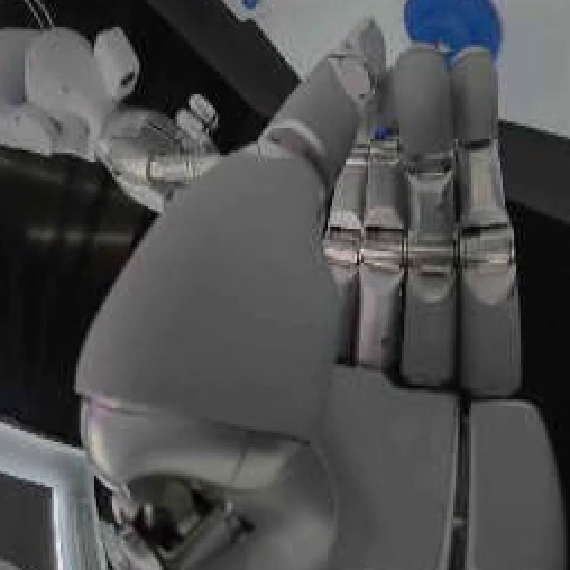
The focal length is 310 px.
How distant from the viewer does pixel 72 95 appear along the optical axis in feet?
0.76

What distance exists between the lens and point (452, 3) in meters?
0.11

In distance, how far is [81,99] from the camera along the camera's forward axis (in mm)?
238

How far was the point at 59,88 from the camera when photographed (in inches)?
8.71

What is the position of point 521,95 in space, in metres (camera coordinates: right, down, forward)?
(0.164, -0.093, 0.148)

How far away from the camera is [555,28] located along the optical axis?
91 mm

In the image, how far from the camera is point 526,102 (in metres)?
0.15

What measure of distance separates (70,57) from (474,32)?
0.35 m

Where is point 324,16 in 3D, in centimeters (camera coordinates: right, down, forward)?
(3.5, -18.8, 21.9)

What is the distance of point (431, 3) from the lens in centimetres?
12.3

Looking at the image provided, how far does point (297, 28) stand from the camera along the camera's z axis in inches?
10.19

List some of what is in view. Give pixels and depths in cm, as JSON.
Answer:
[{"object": "disc", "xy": [449, 12], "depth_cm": 11.8}]
